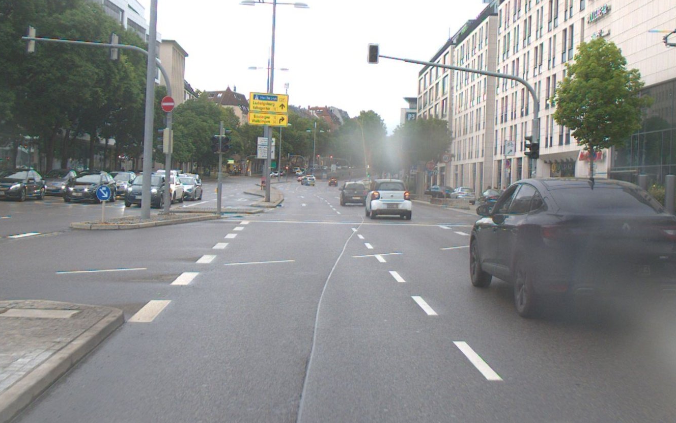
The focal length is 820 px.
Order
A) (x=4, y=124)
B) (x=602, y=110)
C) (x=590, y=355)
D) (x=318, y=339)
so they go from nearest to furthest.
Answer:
(x=590, y=355) → (x=318, y=339) → (x=602, y=110) → (x=4, y=124)

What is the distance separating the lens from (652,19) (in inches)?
1938

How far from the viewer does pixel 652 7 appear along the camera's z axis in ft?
162

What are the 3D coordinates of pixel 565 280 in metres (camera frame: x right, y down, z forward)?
(2.30, 0.66, 8.38)

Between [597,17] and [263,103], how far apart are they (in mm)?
25460

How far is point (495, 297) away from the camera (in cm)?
1144

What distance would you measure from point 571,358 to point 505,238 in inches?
117

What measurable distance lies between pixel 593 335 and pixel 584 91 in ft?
94.2

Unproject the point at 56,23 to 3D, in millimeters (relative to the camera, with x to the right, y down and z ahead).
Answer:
(-17154, -10905, 49522)

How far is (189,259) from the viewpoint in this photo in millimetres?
15484

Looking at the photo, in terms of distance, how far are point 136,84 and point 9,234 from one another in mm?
42965

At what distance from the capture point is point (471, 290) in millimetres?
11838

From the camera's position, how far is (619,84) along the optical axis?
35047 mm

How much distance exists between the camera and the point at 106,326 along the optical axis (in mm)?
8057

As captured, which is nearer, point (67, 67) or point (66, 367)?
point (66, 367)

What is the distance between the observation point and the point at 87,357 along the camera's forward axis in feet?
22.8

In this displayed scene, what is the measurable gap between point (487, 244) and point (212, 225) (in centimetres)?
1487

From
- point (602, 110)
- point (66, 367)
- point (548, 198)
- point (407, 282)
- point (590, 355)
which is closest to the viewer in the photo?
point (66, 367)

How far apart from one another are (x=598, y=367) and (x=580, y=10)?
199 feet

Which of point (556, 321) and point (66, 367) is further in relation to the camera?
point (556, 321)

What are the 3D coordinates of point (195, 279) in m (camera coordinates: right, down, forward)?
(-2.18, 0.98, 12.64)

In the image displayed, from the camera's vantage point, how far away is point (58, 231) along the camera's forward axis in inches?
874

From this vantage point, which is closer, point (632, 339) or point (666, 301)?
point (666, 301)
